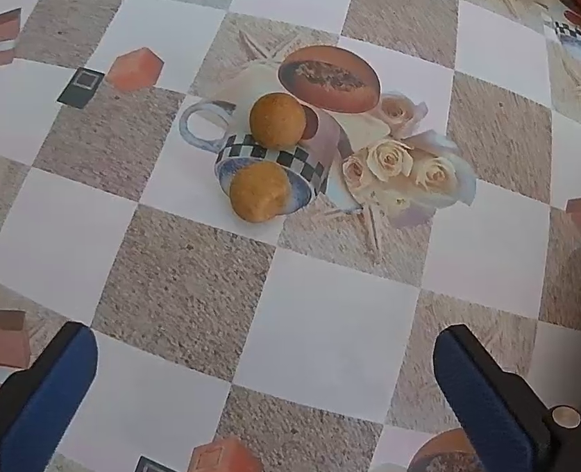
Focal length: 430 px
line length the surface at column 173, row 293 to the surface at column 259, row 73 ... 5 inches
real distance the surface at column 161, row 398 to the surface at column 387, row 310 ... 4 inches
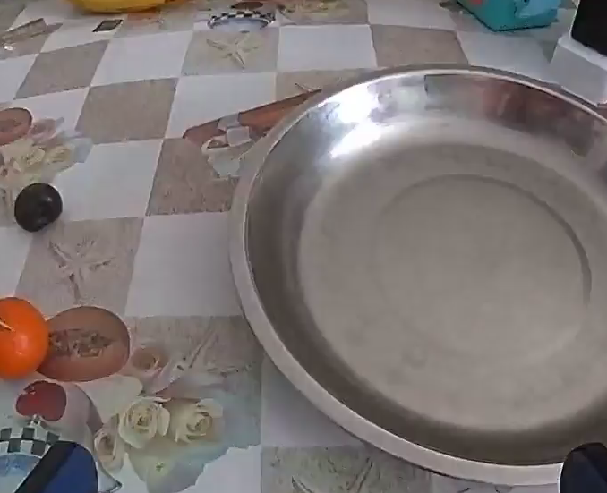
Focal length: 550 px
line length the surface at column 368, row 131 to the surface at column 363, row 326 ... 5 inches
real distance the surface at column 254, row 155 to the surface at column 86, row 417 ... 6 inches
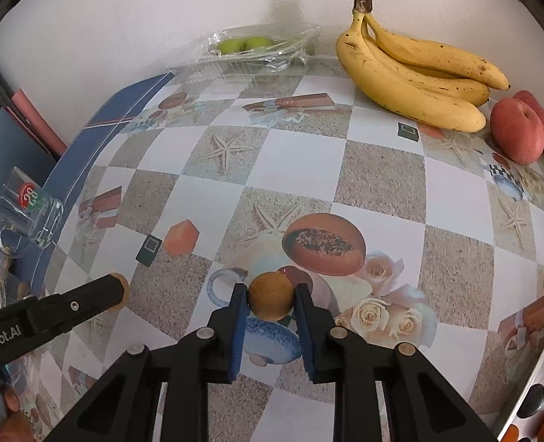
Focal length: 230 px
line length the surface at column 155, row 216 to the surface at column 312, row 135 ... 6 inches
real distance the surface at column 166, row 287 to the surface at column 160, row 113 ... 10 inches
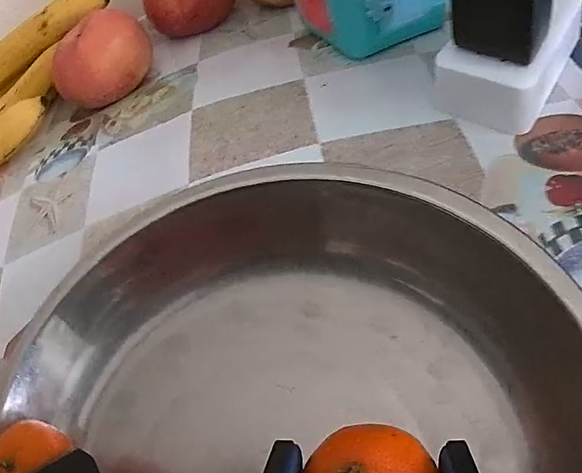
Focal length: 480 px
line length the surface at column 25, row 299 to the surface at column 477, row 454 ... 9 inches
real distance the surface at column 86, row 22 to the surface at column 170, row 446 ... 11 inches
